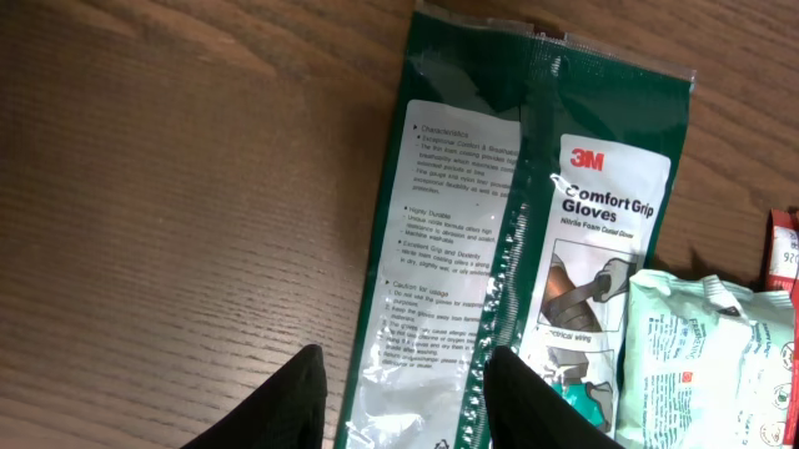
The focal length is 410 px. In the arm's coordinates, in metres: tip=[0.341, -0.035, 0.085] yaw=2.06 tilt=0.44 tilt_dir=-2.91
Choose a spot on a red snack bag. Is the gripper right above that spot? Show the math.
Red snack bag: pixel (780, 238)
Going straight down, the gripper lands at: (376, 294)
Error right in the image ≈ 0.202 m
Error up in the image ≈ 0.025 m
Image right, in the arm's axes = (cos(yaw), sin(yaw)) = (cos(2.06), sin(2.06)) = (-0.470, 0.883)
Image up, in the arm's axes = (-sin(yaw), cos(yaw)) = (-0.883, -0.470)
Move = error right × image right + error up × image up = 0.202 × (-0.470, 0.883) + 0.025 × (-0.883, -0.470) = (-0.117, 0.167) m
New position = tip + move = (0.341, -0.035) + (-0.117, 0.167) = (0.224, 0.132) m
Distance to move = √((-0.117)² + 0.167²) = 0.204 m
Lined up (within 0.02 m)? 0.204 ≥ 0.02, so no
